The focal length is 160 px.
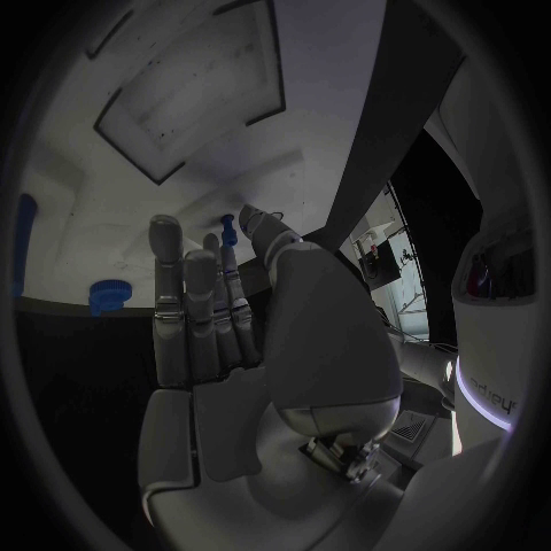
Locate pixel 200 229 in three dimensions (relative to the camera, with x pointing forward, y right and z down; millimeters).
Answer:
(127, -64, -33)

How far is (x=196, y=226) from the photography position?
0.123 metres

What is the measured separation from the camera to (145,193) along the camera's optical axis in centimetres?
7.4

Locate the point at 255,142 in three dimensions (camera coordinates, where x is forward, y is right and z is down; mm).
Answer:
(80, -10, -64)

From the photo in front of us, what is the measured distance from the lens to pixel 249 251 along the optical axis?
227mm

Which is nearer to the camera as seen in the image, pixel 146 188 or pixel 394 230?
pixel 146 188

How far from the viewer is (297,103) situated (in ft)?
0.208

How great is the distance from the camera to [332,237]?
12.66 inches

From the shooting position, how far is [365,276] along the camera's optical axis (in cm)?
146.8

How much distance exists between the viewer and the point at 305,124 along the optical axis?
3.02 inches

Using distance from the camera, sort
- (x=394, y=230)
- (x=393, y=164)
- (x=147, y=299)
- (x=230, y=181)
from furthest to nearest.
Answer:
(x=394, y=230)
(x=147, y=299)
(x=393, y=164)
(x=230, y=181)

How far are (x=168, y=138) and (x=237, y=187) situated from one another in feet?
0.200

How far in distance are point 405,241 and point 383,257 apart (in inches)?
55.49

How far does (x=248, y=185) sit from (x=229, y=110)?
58mm

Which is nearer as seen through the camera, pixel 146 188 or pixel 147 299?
pixel 146 188

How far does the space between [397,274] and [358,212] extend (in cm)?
135.6

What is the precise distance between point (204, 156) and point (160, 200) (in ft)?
0.138

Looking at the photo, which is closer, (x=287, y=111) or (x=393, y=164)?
(x=287, y=111)

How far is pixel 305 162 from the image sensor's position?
107 millimetres

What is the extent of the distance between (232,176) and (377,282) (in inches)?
67.41

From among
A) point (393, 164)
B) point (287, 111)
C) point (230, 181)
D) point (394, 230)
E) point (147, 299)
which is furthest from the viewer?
point (394, 230)

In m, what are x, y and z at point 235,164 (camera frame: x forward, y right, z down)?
(0.088, -0.023, -0.057)

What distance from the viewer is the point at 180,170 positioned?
0.075 meters
